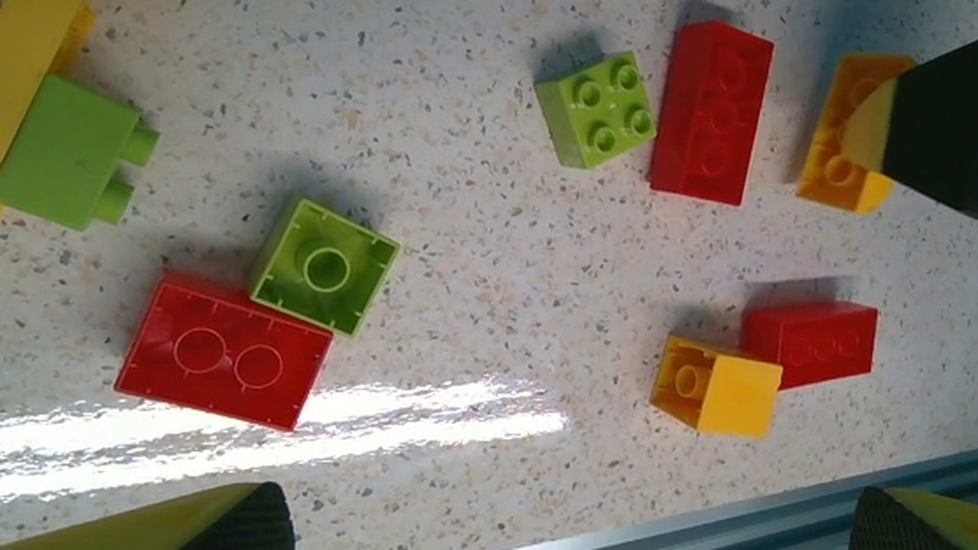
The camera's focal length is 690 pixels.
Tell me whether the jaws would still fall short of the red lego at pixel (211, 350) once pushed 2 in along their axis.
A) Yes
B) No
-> A)
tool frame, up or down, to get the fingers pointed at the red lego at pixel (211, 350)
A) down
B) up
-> A)
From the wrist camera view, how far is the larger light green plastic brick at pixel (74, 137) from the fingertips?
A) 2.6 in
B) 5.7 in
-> B)
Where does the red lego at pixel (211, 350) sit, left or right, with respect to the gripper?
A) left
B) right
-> A)
